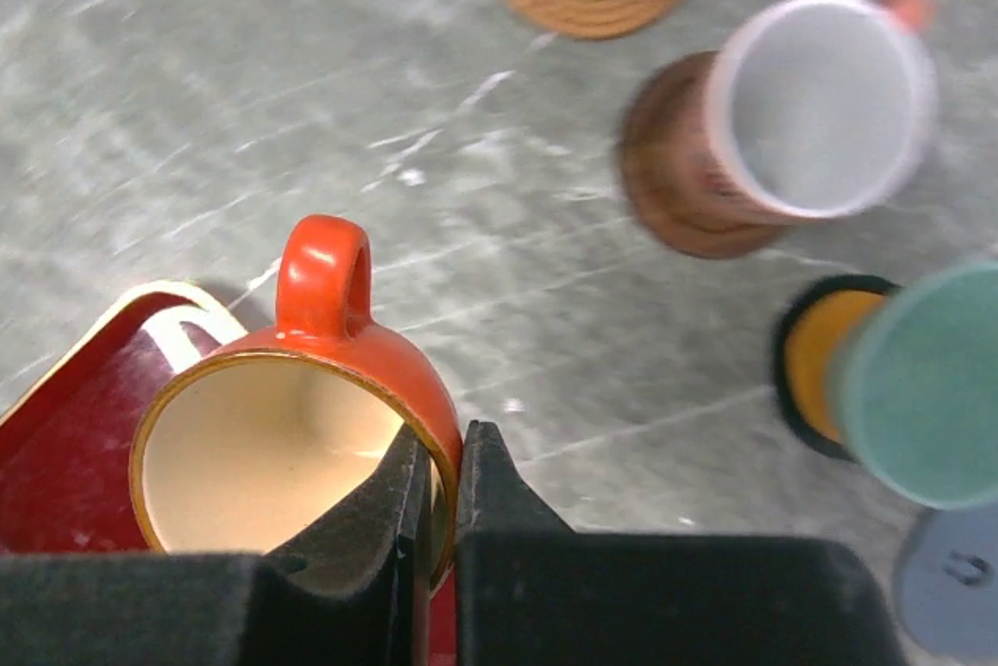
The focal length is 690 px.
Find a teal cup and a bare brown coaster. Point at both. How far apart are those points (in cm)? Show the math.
Teal cup: pixel (964, 367), depth ≈ 27.6 cm
Bare brown coaster: pixel (580, 11), depth ≈ 29.5 cm
Gap in the image plane ≈ 21.8 cm
Depth gap = 29.5 - 27.6 = 1.9 cm
Total distance = √(gap in the image plane² + depth gap²) = √(21.8² + 1.9²) = 21.9 cm
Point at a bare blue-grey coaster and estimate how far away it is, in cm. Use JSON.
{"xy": [992, 556], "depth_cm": 32.0}
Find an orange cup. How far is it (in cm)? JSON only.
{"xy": [268, 429], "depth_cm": 14.6}
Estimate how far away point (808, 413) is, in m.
0.313
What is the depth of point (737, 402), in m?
0.315
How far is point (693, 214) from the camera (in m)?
0.298
